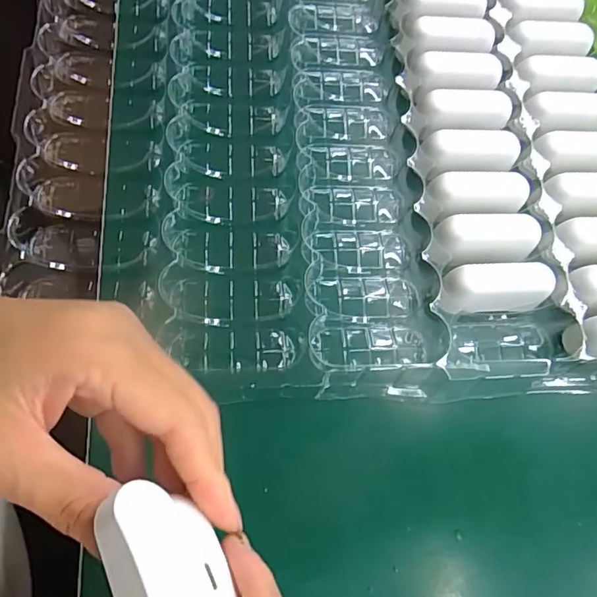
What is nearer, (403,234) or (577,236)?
(403,234)

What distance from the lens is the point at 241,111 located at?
1.040 feet

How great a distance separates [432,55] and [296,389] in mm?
232

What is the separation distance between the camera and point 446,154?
0.986 ft

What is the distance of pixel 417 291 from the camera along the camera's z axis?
0.291 m

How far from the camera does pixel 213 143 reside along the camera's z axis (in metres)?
0.306

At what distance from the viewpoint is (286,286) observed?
10.99 inches

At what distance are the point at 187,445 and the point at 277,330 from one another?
4.53 inches

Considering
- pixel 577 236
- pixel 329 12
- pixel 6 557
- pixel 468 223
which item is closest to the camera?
pixel 468 223

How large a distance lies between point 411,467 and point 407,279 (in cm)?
10.6

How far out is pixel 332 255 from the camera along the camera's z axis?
29.1 centimetres

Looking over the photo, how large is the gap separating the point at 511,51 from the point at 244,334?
26.5cm

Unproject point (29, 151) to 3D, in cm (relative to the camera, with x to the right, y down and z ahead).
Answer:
(-14.4, -7.9, 26.2)

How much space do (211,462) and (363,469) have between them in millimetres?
115

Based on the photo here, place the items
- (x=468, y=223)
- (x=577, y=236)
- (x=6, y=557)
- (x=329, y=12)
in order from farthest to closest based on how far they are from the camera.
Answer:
(x=577, y=236), (x=329, y=12), (x=6, y=557), (x=468, y=223)

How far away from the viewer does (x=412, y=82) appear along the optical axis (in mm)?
315

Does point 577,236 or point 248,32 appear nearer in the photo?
point 248,32

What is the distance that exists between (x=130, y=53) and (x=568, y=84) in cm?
28.8

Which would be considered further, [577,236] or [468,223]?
[577,236]

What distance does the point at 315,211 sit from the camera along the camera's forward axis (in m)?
0.300

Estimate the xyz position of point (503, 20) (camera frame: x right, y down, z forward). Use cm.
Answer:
(14.2, -19.3, 34.0)

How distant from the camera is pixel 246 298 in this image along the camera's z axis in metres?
0.276

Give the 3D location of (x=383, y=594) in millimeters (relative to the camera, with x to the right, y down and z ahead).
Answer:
(41, 144, 238)
